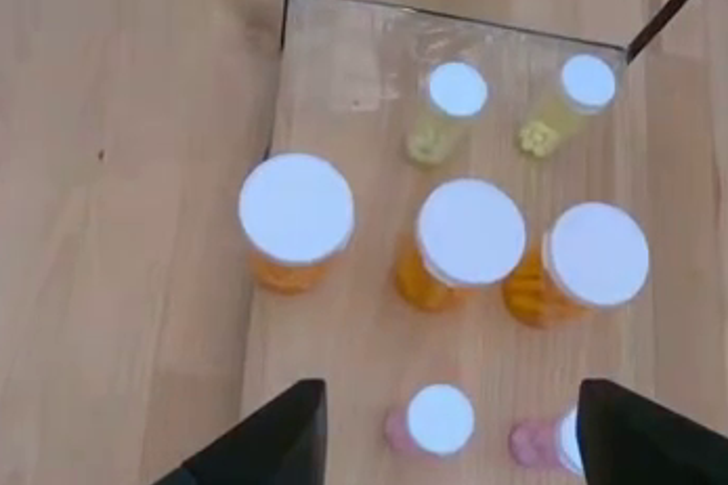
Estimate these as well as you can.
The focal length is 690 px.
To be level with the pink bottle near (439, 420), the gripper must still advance 13.5 centimetres.
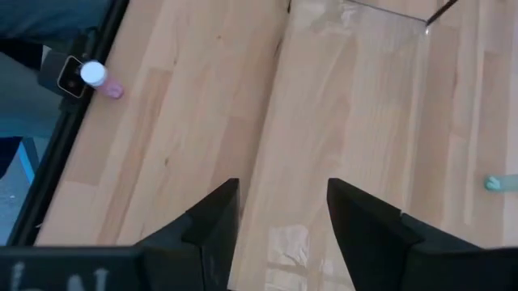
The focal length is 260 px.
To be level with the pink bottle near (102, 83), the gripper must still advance 22.1 centimetres.
